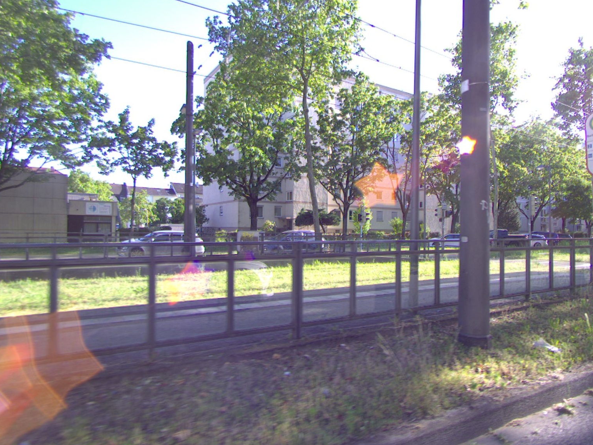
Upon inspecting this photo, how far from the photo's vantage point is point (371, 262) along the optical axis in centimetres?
1465

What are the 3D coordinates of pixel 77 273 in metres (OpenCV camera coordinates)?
(-5.90, 1.32, 10.42)

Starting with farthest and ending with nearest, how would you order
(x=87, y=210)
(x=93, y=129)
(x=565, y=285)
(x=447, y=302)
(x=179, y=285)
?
(x=87, y=210) > (x=93, y=129) > (x=179, y=285) > (x=565, y=285) > (x=447, y=302)

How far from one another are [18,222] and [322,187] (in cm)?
2944

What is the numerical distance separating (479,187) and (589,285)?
473 centimetres

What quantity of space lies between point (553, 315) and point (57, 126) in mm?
28060

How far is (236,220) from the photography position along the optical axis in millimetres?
41677

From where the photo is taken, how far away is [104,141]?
27681 mm

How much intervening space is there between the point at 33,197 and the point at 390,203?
136 feet

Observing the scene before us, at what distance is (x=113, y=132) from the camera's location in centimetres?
2558

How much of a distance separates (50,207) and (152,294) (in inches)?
1200

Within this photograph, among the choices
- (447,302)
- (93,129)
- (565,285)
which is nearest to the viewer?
(447,302)

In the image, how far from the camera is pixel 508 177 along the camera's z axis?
46.3 m

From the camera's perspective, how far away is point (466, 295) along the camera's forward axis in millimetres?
4141

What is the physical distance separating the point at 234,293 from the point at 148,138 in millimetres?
23638

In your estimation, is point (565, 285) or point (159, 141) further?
point (159, 141)

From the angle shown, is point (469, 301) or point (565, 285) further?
point (565, 285)

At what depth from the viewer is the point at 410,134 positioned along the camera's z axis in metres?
5.09

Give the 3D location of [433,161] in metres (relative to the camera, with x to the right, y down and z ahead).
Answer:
(16.78, -7.24, 46.85)

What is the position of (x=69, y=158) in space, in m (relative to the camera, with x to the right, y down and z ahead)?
(-16.17, -4.36, 27.73)

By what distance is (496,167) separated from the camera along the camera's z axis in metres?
37.5

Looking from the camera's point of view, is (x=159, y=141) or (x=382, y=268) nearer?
(x=382, y=268)

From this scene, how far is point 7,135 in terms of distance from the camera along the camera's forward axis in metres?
25.4
